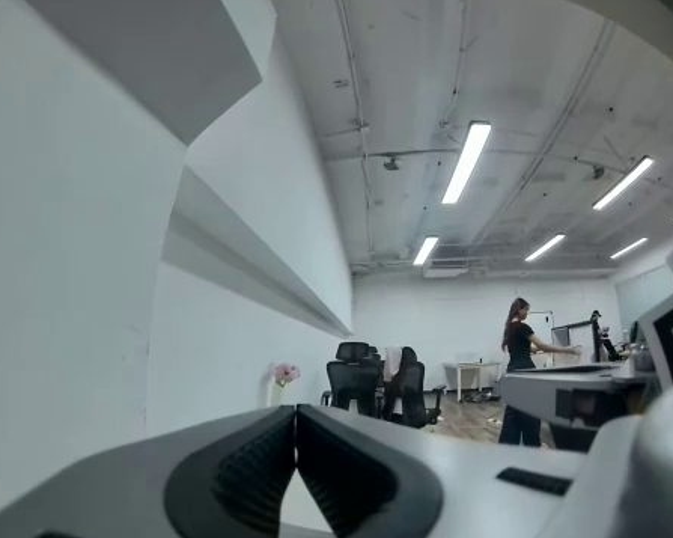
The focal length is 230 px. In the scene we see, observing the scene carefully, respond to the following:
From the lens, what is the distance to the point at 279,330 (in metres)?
1.21

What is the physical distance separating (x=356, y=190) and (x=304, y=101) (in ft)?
4.88

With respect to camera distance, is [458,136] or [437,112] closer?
[437,112]

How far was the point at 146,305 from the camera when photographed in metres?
0.26

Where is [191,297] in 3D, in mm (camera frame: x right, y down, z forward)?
(-402, 73, 550)

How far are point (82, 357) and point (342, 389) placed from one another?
87.33 inches

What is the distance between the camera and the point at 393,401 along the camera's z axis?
205.6 centimetres

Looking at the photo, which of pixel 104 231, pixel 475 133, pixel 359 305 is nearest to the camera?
pixel 104 231

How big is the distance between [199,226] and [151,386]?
0.46 meters

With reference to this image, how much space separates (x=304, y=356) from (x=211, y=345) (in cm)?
118.6

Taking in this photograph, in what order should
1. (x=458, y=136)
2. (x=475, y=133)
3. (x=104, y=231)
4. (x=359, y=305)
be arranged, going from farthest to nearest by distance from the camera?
(x=359, y=305), (x=458, y=136), (x=475, y=133), (x=104, y=231)

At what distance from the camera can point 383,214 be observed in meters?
3.86

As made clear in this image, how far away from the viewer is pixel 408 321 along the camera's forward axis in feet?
17.61

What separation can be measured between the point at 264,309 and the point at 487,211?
431.3 centimetres

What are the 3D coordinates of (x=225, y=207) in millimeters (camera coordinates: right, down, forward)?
(-274, -163, 525)

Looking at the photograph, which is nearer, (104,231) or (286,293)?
(104,231)

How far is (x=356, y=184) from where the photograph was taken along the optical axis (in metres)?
2.92

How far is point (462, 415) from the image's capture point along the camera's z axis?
10.547ft

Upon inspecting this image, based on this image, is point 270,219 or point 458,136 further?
point 458,136

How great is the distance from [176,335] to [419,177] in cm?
330.0

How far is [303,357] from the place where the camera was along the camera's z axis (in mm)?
1647

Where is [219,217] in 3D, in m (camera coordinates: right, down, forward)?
(-0.313, -0.148, 0.565)

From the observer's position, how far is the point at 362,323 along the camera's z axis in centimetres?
544.7
